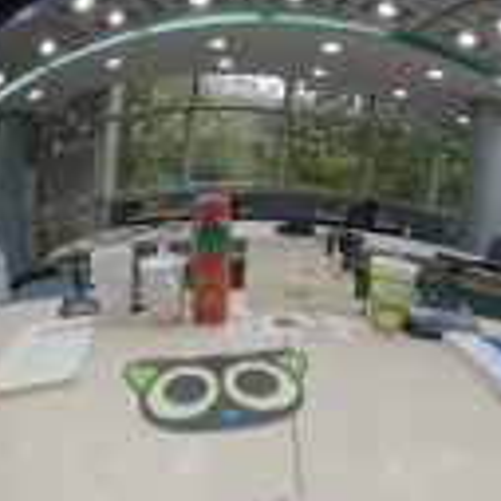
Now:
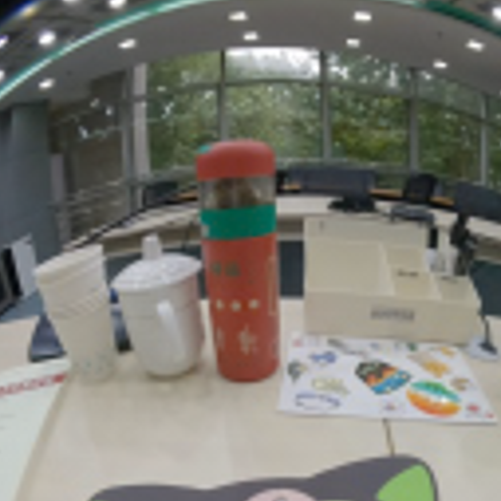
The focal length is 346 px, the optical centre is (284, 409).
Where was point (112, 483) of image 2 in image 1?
[138, 358]
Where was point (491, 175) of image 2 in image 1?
[443, 200]
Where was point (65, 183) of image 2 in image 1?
[35, 196]
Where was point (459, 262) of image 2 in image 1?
[343, 262]
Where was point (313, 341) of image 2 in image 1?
[249, 309]
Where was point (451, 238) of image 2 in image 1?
[340, 247]
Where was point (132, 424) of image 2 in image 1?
[145, 340]
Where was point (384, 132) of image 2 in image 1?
[341, 158]
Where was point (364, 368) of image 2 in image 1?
[276, 320]
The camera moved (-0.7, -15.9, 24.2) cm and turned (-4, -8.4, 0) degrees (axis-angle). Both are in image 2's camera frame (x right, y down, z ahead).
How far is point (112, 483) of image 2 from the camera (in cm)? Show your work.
Same point in image 1: (138, 358)
Lens distortion: too large to triangulate
Depth ≈ 23.7 cm
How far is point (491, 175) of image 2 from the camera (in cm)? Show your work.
Same point in image 1: (443, 200)
Lens distortion: too large to triangulate
Depth ≈ 366.1 cm
